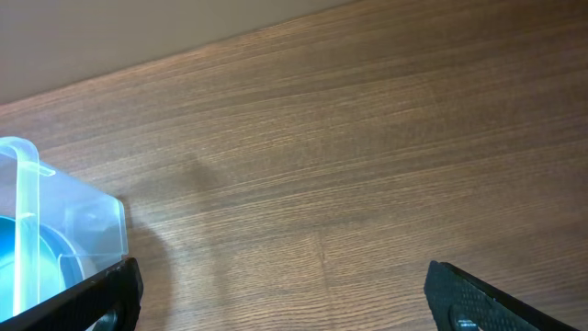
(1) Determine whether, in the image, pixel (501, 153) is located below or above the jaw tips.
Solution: above
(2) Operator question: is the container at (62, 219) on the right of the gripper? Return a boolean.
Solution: false
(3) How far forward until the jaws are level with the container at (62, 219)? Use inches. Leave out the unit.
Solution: 5.3
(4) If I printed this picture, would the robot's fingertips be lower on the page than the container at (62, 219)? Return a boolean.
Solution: true
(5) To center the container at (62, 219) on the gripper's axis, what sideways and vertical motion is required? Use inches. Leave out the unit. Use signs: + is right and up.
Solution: (-7.7, -2.9)
